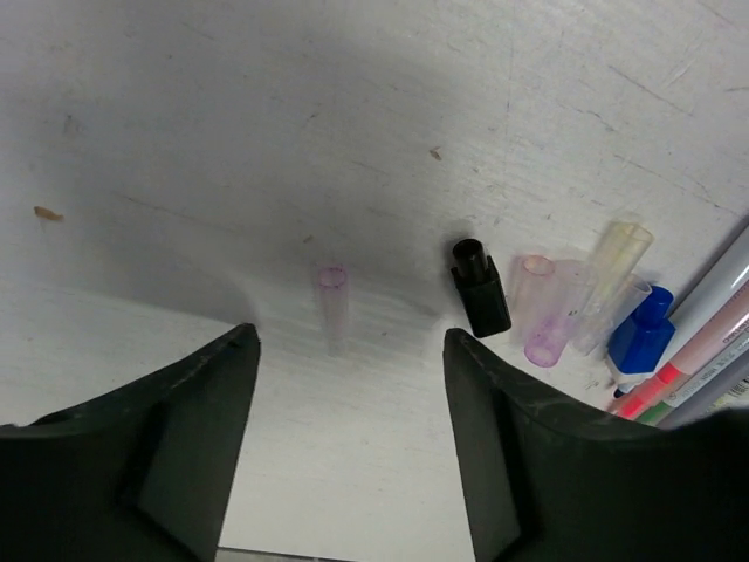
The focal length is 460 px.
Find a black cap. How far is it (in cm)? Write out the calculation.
Pixel: (476, 281)
Edges: (460, 293), (499, 280)
Apparent span = sqrt((499 - 460)**2 + (293 - 280)**2) = 41 px
Actual span ~ 1.2 cm
Depth = focal length * actual span / apparent span = 460 * 1.2 / 41 = 13.5 cm
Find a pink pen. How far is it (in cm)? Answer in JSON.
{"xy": [729, 321], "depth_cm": 15.5}
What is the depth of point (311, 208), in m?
0.128
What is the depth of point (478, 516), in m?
0.106
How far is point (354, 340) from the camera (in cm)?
16.3
